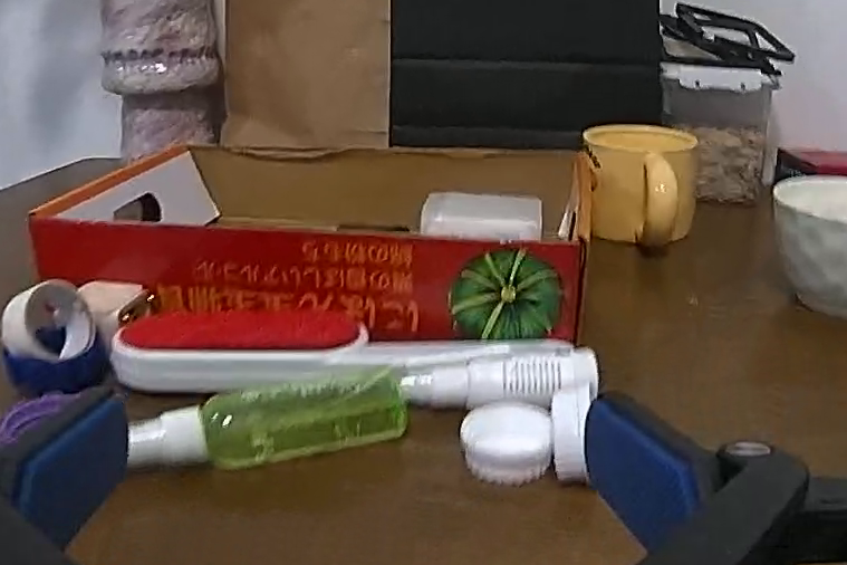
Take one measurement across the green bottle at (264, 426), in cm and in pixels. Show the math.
True size ≈ 3.2 cm
Endpoints: (258, 388), (271, 462)
Apparent size = √((271 − 258)² + (462 − 388)²) = 75 px
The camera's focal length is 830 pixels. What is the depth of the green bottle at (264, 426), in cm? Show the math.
Depth = focal length × true size ÷ apparent size = 830 × 3.2 ÷ 75 = 35.4 cm
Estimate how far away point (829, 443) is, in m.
0.326
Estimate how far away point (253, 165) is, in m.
0.681
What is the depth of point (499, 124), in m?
0.760
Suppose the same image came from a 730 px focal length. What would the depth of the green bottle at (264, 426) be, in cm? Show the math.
Depth = focal length × true size ÷ apparent size = 730 × 3.2 ÷ 75 = 31.1 cm
